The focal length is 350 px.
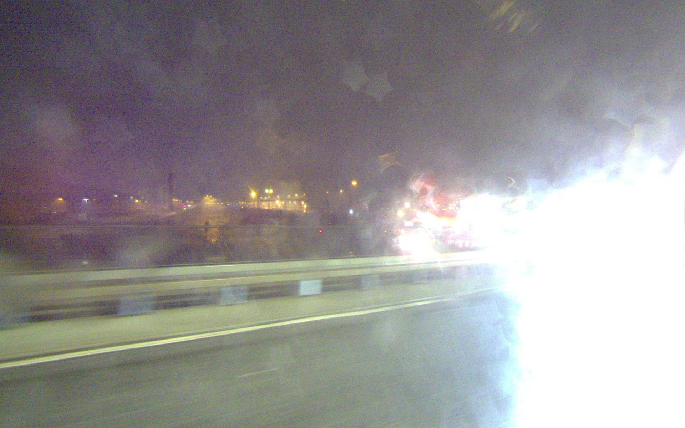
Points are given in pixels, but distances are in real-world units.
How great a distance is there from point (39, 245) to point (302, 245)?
527 cm

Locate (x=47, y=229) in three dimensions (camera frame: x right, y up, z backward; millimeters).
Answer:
(-5566, -233, -6572)

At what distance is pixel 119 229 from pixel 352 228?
563 cm

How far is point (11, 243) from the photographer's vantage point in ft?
20.6

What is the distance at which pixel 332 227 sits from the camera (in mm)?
9643

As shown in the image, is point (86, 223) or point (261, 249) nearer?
point (86, 223)

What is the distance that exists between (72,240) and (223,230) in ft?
9.13

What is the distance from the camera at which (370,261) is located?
21.8ft

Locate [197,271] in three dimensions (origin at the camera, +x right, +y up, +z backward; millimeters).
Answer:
(-2125, -766, -5046)

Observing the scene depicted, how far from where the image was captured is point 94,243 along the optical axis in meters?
6.89

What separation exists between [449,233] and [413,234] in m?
1.75

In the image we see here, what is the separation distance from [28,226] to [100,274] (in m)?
3.39

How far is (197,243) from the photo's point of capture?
25.3 feet

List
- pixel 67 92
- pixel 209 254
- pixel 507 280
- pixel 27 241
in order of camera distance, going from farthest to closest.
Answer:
pixel 209 254, pixel 507 280, pixel 27 241, pixel 67 92

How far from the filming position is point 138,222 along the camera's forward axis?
7.31 metres

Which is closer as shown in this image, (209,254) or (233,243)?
(233,243)

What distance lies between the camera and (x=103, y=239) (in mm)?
6939

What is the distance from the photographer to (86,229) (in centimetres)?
684

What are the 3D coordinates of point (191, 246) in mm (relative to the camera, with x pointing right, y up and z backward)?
(-3387, -645, -7754)

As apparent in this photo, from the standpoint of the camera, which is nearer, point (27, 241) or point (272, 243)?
point (27, 241)

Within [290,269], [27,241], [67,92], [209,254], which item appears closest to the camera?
[67,92]

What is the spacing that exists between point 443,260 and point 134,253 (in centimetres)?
649

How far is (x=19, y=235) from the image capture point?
20.9ft
